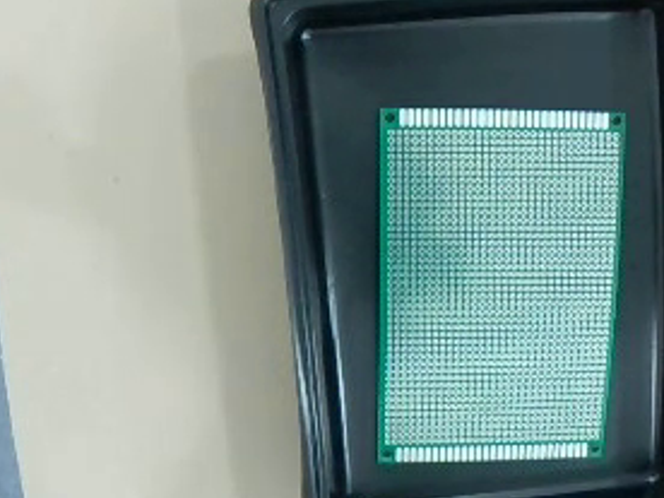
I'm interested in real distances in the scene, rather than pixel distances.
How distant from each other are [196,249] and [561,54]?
132 millimetres

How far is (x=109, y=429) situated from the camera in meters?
0.291

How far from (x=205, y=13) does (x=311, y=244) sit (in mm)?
80

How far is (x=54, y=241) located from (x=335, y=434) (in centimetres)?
11.3

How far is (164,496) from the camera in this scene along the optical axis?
0.971ft

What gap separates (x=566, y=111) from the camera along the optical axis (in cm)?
26.8

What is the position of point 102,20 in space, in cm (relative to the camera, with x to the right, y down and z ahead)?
(-7.2, -7.3, 26.3)

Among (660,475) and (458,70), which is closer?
(458,70)

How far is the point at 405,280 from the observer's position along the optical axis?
0.279 meters

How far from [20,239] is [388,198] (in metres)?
0.122

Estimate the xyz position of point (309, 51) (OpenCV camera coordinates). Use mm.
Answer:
(-7, -61, 263)

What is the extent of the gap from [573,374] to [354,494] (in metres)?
0.086

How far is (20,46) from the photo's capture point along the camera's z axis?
0.868 feet

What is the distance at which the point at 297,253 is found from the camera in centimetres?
24.8

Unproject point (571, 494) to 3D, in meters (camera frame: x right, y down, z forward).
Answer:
(0.086, 0.086, 0.292)

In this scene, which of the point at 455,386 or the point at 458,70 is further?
the point at 455,386

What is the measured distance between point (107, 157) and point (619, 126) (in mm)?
165

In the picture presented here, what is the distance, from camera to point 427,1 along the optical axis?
0.797 feet

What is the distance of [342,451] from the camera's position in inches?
11.32

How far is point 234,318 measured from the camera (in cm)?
28.3
